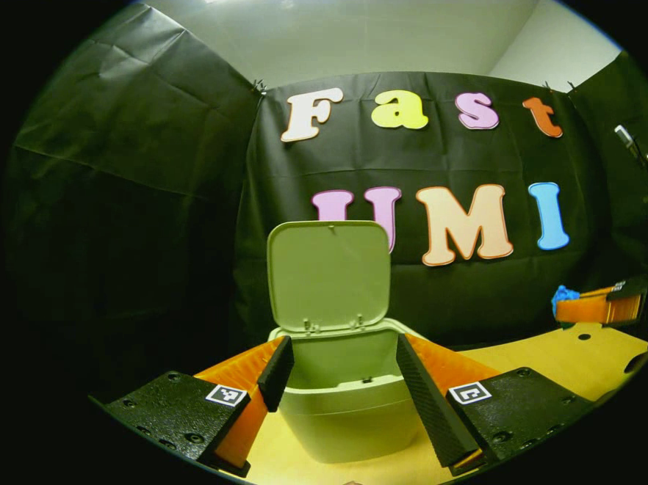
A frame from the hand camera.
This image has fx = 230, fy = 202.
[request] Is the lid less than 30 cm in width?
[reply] yes
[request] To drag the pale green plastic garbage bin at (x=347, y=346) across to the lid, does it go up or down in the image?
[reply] up
